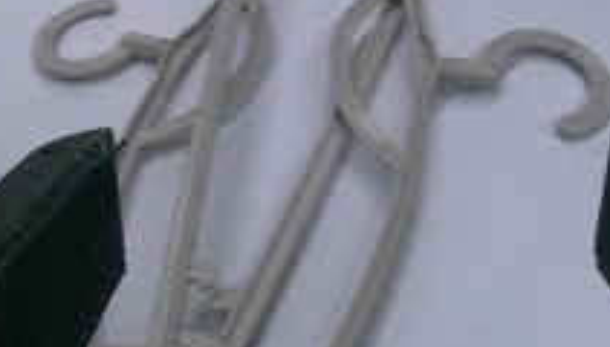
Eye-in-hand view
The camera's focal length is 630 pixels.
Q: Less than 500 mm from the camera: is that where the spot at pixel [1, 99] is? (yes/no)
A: Yes
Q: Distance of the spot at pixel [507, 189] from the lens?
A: ~10.6 in
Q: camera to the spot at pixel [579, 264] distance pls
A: ~9.7 in
